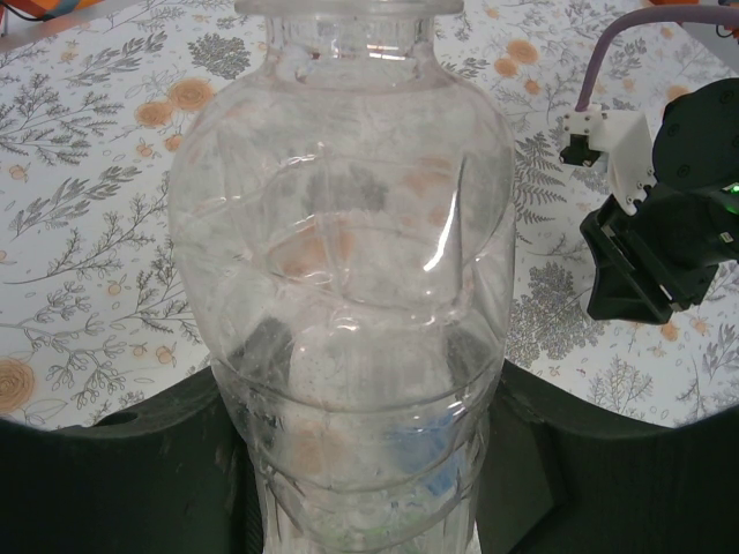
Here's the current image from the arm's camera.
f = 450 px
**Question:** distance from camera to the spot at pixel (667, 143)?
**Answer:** approx. 24.8 cm

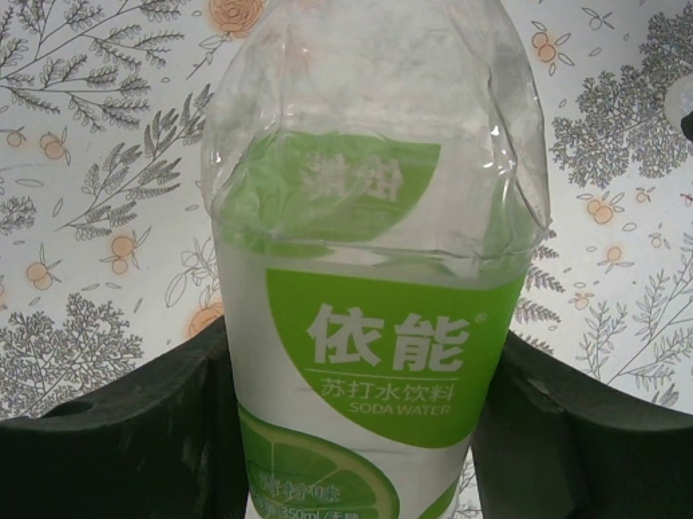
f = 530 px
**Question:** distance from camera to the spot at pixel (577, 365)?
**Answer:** approx. 31.1 cm

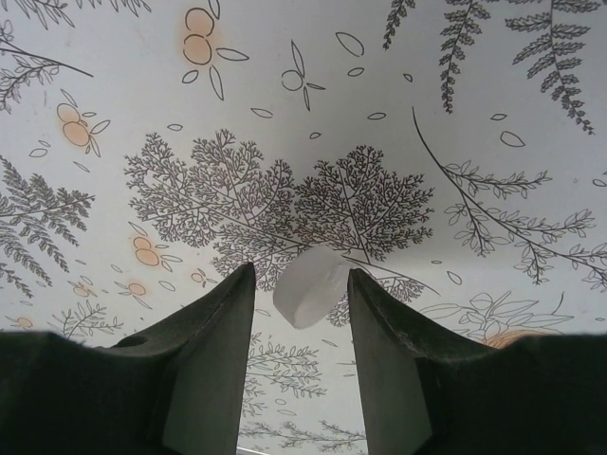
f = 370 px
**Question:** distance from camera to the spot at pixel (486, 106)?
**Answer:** approx. 11.4 cm

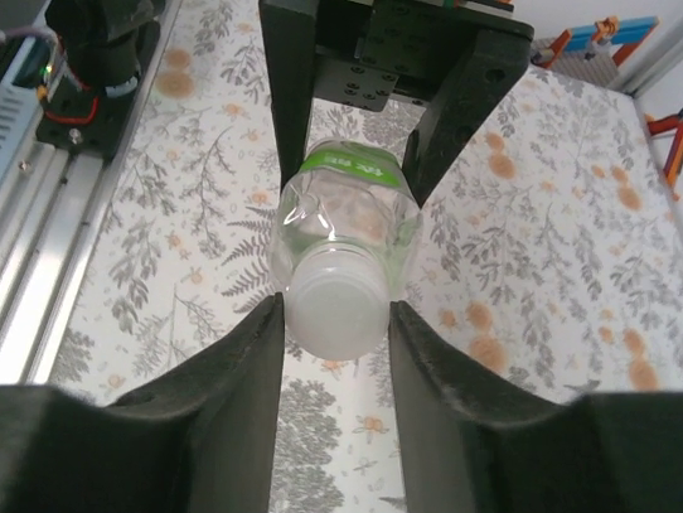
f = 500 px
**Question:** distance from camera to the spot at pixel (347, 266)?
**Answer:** approx. 14.8 cm

